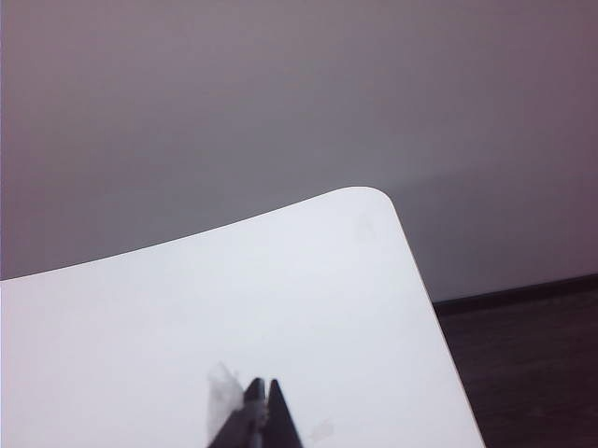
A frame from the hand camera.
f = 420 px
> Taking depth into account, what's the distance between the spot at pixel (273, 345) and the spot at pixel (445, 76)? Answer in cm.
59.1 cm
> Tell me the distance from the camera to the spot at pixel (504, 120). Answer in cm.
80.6 cm
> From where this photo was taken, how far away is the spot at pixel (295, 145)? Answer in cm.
81.9 cm
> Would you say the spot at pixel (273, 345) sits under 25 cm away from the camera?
No
